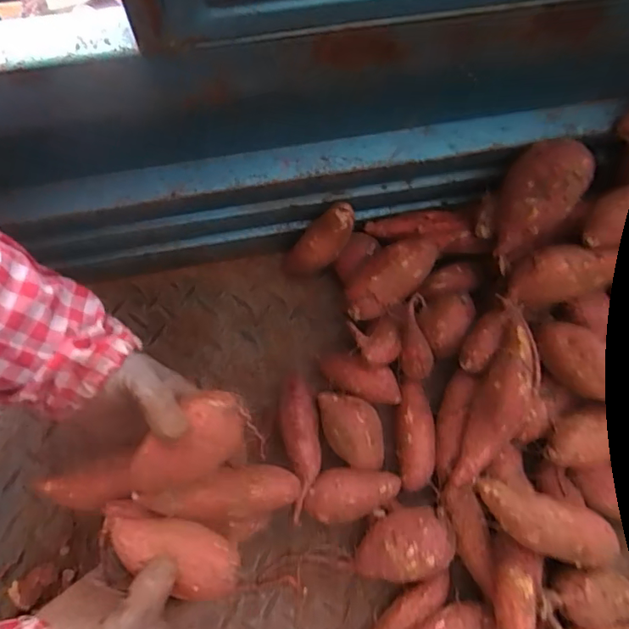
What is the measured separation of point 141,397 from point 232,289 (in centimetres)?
24.4

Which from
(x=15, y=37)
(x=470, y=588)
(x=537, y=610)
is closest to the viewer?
(x=15, y=37)

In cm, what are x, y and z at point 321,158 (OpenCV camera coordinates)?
(0.7, -14.2, 46.2)

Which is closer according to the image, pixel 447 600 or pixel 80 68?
pixel 80 68

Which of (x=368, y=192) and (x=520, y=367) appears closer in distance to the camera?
(x=520, y=367)

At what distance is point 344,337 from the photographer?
1.798ft

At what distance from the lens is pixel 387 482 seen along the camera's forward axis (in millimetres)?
465

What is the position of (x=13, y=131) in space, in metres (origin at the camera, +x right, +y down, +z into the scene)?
(-0.199, -0.121, 0.335)

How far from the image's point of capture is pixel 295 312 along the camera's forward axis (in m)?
0.56

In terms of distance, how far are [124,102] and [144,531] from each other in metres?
0.29

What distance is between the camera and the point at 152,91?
320 millimetres

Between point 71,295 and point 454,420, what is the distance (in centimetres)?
35.3

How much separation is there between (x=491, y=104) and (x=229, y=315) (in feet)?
1.10

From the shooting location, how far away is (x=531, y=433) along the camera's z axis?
1.542ft

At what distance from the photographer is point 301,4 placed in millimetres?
288

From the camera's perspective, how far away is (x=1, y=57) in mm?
292

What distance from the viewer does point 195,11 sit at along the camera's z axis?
0.28 metres

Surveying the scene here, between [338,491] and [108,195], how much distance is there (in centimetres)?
33.3

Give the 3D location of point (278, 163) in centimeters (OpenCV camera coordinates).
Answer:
(-3.3, -13.7, 45.8)

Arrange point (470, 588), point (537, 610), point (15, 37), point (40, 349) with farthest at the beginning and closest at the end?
point (470, 588)
point (537, 610)
point (40, 349)
point (15, 37)

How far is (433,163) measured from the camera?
1.569 ft

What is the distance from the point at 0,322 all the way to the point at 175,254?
0.24m

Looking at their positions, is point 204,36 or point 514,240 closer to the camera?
point 204,36
